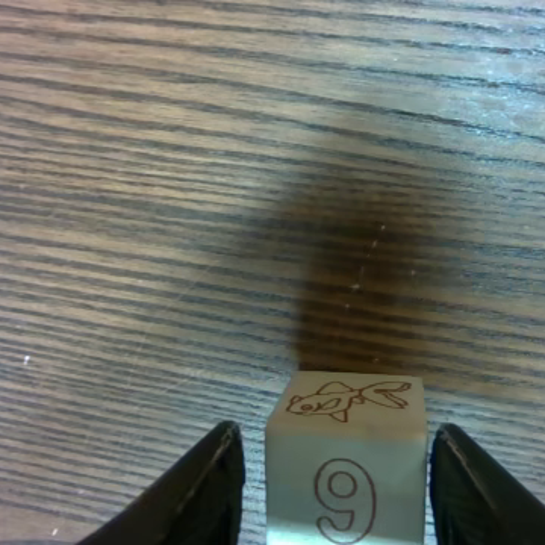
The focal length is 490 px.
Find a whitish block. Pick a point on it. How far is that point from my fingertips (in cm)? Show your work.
Where the fingertips would meet: at (333, 451), depth ~ 9.5 cm
Whitish block: at (347, 421), depth ~ 9.4 cm
Forward = object depth - fingertip depth = 9.4 - 9.5 = -0.1 cm
Right of the fingertips ~ 0.3 cm
Down from the fingertips ~ -0.6 cm
Total distance = sqrt(forward**2 + right**2 + down**2) = sqrt((-0.1)**2 + 0.3**2 + (-0.6)**2) = 0.7 cm
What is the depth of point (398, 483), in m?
0.088
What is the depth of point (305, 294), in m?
0.117
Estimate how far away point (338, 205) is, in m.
0.113
